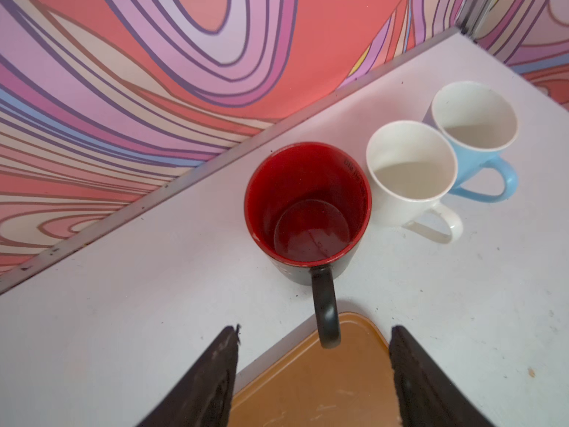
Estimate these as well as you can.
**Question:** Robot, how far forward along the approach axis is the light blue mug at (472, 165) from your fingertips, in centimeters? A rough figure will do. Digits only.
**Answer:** 17

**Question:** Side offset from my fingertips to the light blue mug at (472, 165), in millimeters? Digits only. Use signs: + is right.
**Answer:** 159

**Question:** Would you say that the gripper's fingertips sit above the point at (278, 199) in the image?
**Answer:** no

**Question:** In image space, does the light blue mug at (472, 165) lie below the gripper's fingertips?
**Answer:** no

